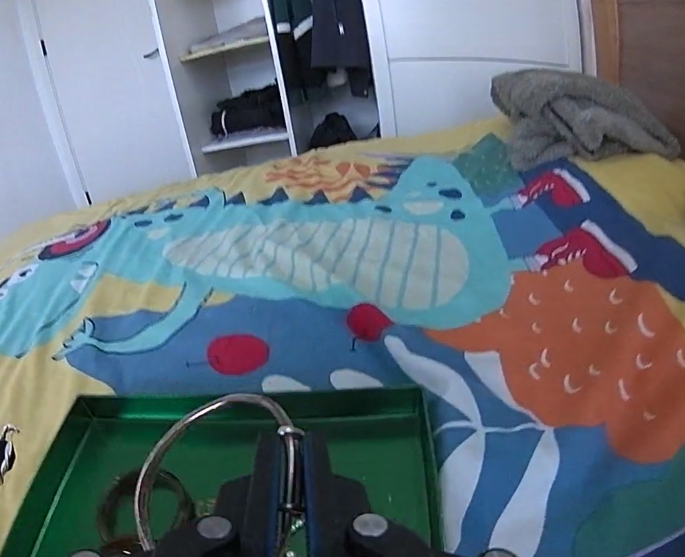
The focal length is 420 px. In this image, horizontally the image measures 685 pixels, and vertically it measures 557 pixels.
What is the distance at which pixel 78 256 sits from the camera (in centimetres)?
68.5

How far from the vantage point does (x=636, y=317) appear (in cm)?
29.6

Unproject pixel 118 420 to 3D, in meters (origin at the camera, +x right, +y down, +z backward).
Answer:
(-0.199, 0.124, -0.320)

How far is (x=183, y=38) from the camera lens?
4.474ft

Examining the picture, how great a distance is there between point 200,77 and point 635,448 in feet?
5.753

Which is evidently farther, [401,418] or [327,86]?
[327,86]

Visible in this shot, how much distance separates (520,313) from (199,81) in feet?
5.122

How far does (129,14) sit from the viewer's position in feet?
5.356

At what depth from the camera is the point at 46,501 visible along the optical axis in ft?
0.770

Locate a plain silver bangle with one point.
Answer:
(188,430)

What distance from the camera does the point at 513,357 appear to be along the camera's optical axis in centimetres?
33.1

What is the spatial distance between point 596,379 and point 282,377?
0.263m

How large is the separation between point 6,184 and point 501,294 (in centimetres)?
234.1

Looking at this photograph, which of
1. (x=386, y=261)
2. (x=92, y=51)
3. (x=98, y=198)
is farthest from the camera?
(x=98, y=198)

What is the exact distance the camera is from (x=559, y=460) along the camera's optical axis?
9.12 inches

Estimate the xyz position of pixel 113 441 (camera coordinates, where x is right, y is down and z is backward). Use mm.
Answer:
(-195, 137, -302)

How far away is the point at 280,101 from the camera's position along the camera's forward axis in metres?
1.464

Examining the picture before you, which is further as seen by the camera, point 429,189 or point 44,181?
point 44,181
